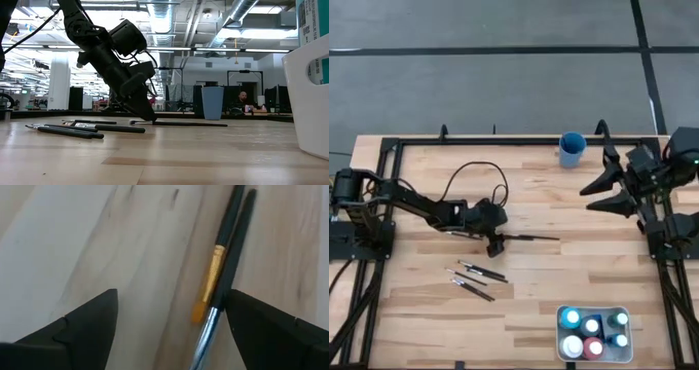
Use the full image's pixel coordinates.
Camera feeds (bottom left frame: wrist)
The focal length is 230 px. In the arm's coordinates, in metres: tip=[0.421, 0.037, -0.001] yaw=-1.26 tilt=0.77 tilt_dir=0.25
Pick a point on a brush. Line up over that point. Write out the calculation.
Brush: pixel (232, 248)
Where the gripper would land: (175, 303)
Error right in the picture ≈ 0.034 m
Error up in the picture ≈ 0.031 m
Picture right, in the arm's axes = (cos(yaw), sin(yaw)) = (cos(-1.26), sin(-1.26)) = (0.306, -0.952)
Picture up, in the arm's axes = (-sin(yaw), cos(yaw)) = (0.952, 0.306)
Move = error right × picture right + error up × picture up = 0.034 × (0.306, -0.952) + 0.031 × (0.952, 0.306) = (0.040, -0.023) m
New position = tip + move = (0.421, 0.037) + (0.040, -0.023) = (0.461, 0.014) m
Distance to move = √(0.040² + (-0.023)²) = 0.046 m
Already lined up (within 0.02 m)? 0.046 ≥ 0.02, so no
